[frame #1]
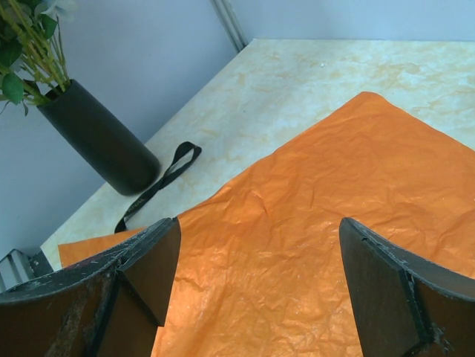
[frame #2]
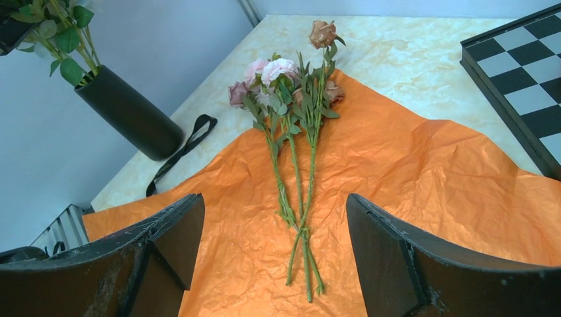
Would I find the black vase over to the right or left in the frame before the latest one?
left
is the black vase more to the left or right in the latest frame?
left
